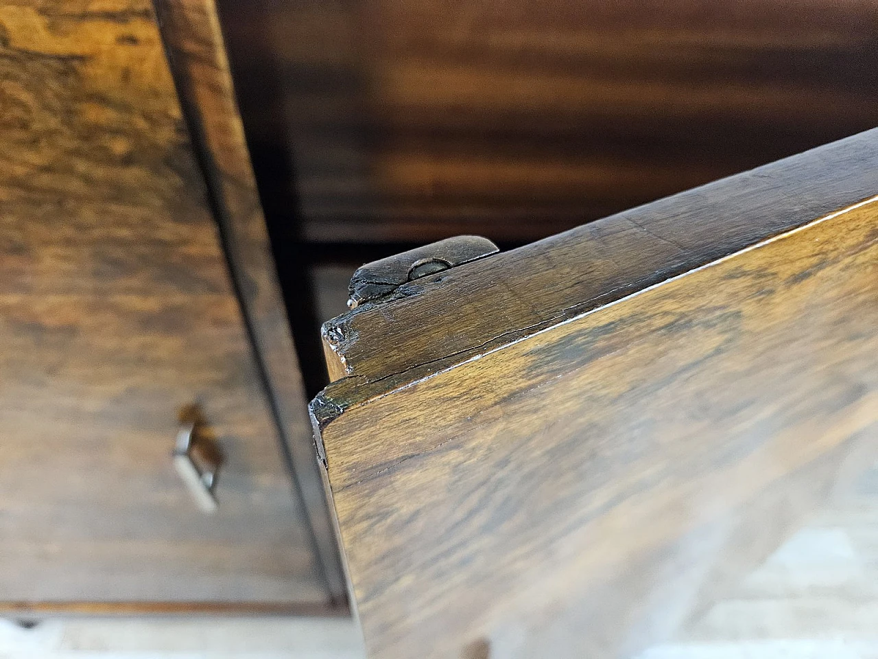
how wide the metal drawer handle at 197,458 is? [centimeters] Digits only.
2.2
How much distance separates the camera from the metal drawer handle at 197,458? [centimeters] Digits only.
41.9
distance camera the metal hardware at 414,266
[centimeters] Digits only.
26.9
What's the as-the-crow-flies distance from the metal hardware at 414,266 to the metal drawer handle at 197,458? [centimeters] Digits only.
19.9
